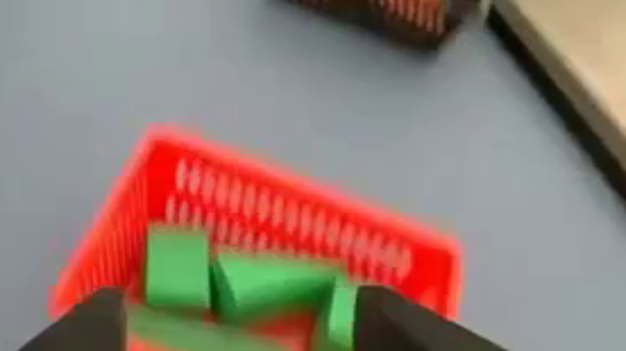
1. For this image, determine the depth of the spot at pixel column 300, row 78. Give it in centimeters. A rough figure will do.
Estimated at 48 centimeters.
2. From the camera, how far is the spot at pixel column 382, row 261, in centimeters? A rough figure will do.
Roughly 35 centimeters from the viewpoint.
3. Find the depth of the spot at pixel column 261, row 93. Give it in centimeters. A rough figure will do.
That's 46 centimeters.
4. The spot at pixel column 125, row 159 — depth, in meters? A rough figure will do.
Maybe 0.39 meters.
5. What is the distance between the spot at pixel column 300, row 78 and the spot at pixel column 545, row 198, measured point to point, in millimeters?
Close to 163 millimeters.
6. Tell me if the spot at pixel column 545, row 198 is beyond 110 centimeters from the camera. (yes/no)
no
